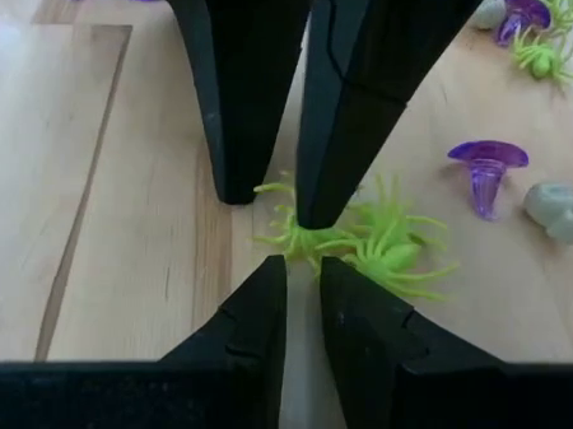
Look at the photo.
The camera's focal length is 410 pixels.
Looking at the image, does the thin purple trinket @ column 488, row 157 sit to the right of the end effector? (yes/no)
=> yes
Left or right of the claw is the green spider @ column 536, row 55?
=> I'm going with right.
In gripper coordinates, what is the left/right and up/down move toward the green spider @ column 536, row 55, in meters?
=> Go 0.099 m right and 0.055 m up.
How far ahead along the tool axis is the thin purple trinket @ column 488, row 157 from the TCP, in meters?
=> That'd be 0.030 m.
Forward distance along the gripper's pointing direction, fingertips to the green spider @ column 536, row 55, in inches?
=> I'd say 3.2 in.
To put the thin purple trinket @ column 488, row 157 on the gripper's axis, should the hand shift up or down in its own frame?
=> Move up.
